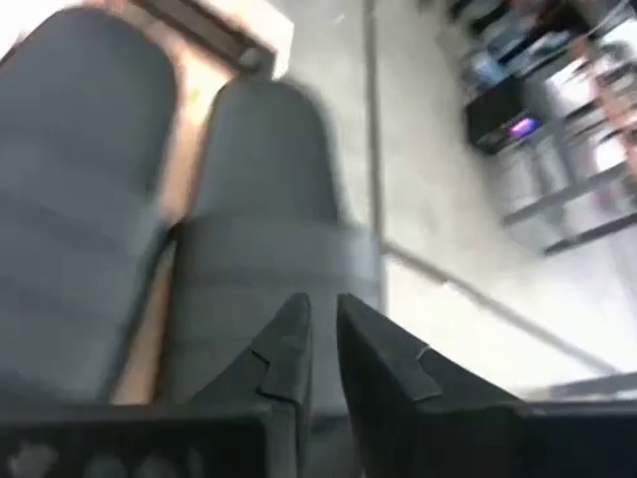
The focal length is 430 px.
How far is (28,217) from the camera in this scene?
129mm

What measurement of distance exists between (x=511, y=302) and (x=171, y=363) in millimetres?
2876

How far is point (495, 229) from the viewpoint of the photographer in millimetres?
3034

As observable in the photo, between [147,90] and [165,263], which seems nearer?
[165,263]

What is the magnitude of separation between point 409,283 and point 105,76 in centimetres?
205.2

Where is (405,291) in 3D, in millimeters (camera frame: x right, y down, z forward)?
(413, 251, 2107)

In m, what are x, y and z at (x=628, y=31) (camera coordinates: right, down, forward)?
(2.293, -1.542, 3.312)

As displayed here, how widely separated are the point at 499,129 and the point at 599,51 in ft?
3.006

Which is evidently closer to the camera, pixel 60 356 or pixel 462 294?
pixel 60 356

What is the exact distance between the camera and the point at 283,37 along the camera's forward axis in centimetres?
67.3

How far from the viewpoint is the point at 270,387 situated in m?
0.062

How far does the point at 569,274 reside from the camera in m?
3.510

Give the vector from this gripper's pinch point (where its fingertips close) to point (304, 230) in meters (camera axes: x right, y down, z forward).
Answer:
(-0.010, -0.022, 0.063)

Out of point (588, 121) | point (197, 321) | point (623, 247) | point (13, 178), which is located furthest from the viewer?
point (623, 247)

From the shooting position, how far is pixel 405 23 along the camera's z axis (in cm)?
356.0

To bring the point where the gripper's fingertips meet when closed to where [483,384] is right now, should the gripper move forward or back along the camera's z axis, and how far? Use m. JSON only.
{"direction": "back", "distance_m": 0.046}

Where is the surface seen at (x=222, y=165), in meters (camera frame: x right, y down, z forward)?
(-0.053, -0.040, 0.233)

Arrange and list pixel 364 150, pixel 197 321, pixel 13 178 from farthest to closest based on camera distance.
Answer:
pixel 364 150, pixel 197 321, pixel 13 178

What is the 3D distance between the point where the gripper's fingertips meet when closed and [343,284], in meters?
0.061

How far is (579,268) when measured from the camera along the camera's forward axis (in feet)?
12.045

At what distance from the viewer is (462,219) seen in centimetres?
278.1

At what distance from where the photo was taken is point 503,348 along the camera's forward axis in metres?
2.457

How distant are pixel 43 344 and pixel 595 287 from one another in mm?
4331

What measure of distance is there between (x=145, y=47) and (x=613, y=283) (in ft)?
15.386

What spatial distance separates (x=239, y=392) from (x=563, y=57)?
3924 millimetres

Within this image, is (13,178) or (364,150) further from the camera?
(364,150)

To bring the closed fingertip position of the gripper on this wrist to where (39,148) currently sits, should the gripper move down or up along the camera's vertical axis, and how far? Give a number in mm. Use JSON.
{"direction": "up", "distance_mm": 48}
